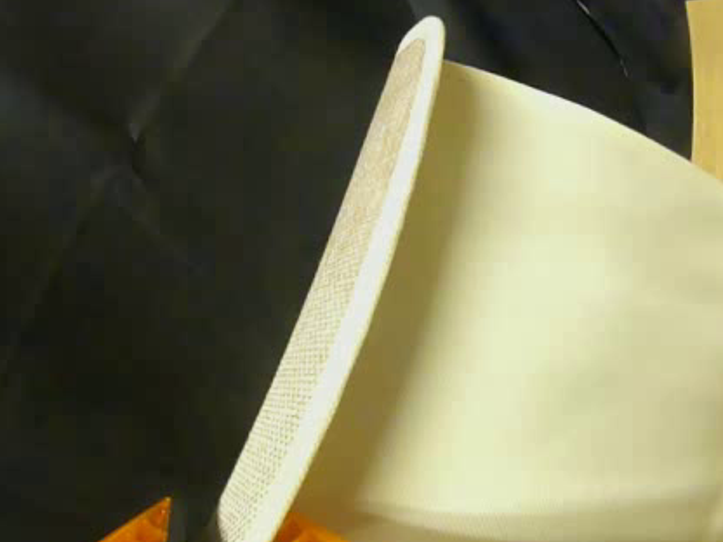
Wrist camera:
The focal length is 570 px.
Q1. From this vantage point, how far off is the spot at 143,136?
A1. ~507 millimeters

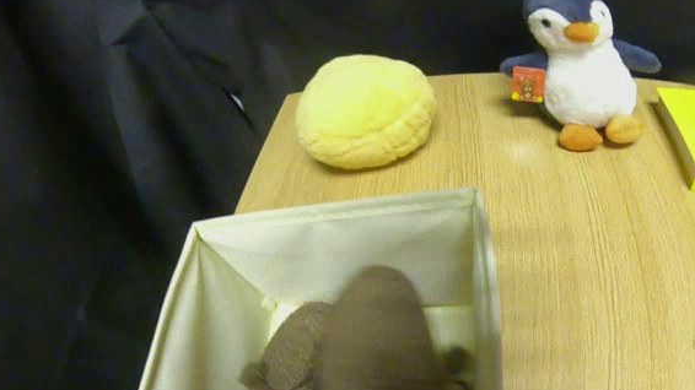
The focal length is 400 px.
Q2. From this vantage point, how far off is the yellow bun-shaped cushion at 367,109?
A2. ~420 millimeters

